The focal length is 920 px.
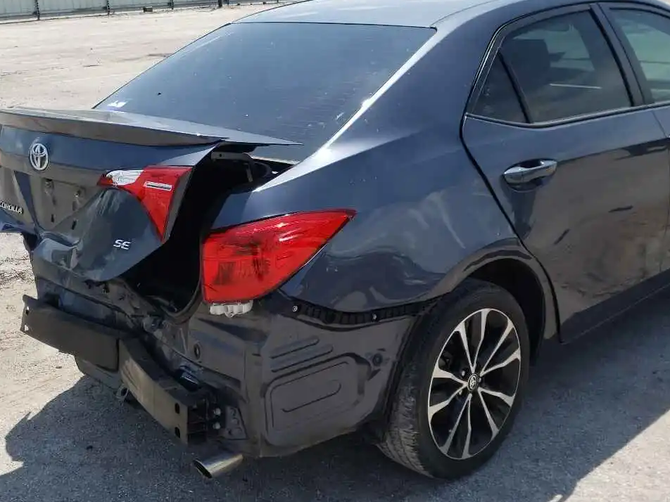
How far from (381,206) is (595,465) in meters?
1.39

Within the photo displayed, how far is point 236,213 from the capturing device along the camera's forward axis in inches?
109

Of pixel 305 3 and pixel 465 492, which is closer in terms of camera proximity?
pixel 465 492

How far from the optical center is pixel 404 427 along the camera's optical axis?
3125 millimetres

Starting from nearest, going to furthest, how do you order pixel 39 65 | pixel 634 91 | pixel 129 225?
pixel 129 225 < pixel 634 91 < pixel 39 65

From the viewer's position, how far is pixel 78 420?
391 cm

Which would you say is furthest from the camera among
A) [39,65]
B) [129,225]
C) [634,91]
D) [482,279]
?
[39,65]

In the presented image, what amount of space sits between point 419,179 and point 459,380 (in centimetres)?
76

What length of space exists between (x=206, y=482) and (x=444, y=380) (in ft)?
3.20

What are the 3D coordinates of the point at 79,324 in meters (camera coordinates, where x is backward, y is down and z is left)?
(-3.31, 0.26, 0.92)

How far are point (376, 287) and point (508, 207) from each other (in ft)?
2.35

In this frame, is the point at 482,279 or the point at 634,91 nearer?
the point at 482,279

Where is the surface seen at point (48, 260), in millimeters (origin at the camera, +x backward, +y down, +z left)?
(-3273, 33, 1016)

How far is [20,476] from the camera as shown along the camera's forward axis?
3.51 metres

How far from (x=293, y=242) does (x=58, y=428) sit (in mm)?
1680

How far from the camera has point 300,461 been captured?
3560mm

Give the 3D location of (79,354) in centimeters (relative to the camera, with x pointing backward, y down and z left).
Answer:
(-333, 37, 92)

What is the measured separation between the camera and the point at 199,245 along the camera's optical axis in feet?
9.33

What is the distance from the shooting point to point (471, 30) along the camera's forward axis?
3.51 meters

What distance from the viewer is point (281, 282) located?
2738 mm

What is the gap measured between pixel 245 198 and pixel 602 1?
2178 mm

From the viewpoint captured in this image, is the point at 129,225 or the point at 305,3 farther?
the point at 305,3

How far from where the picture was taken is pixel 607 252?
12.7 feet
